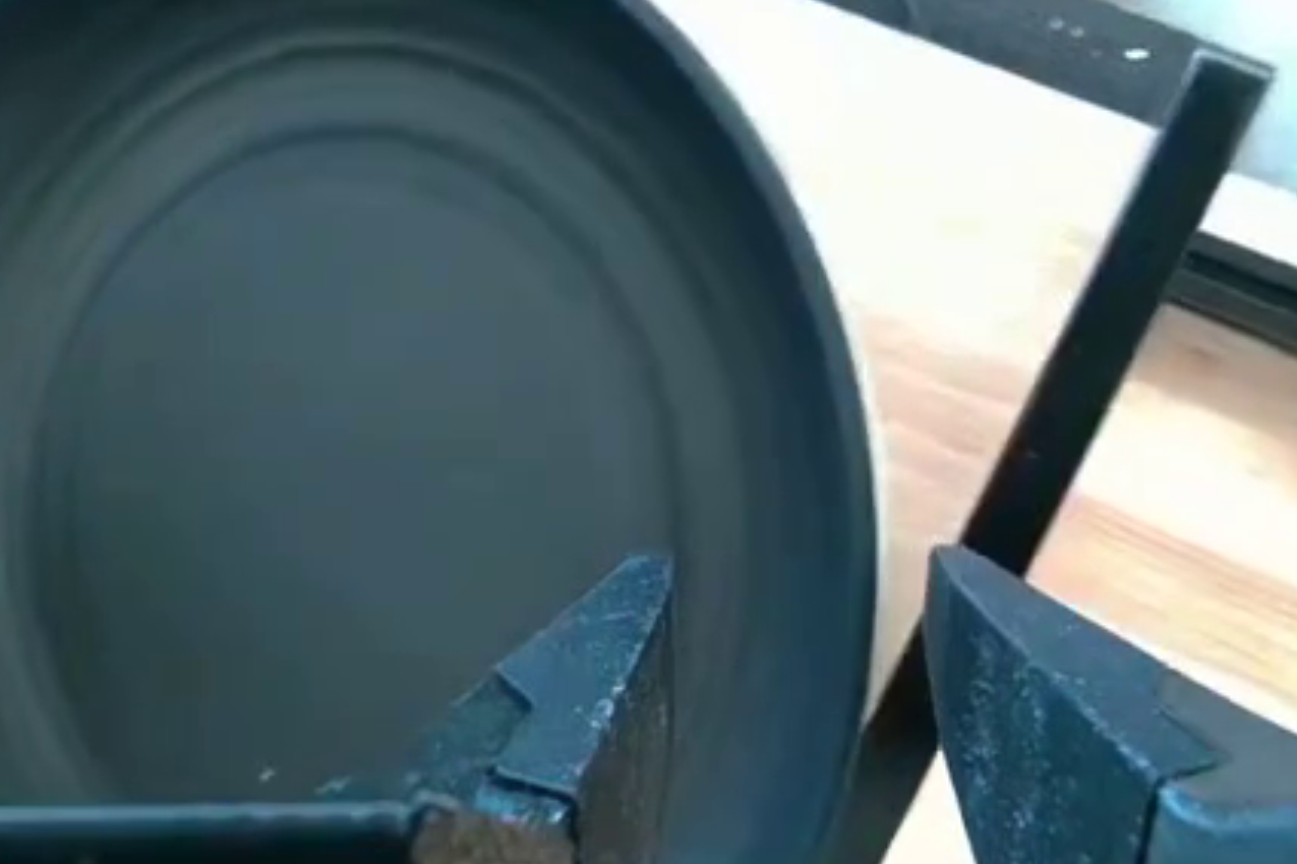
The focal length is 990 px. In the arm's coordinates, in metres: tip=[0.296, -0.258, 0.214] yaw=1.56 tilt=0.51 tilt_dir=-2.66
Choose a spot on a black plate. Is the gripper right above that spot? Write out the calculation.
Black plate: pixel (297, 364)
Where the gripper would land: (850, 570)
Gap right in the image ~ -0.103 m
Gap up in the image ~ 0.035 m
Image right, in the arm's axes = (cos(yaw), sin(yaw)) = (cos(1.56), sin(1.56)) = (0.011, 1.000)
Image up, in the arm's axes = (-sin(yaw), cos(yaw)) = (-1.000, 0.011)
Move = gap right * image right + gap up * image up = -0.103 * (0.011, 1.000) + 0.035 * (-1.000, 0.011) = (-0.036, -0.103) m
New position = tip + move = (0.296, -0.258) + (-0.036, -0.103) = (0.260, -0.361) m
Distance to move = sqrt((-0.036)**2 + (-0.103)**2) = 0.109 m
Lined up (within 0.02 m)? 0.109 >= 0.02, so no
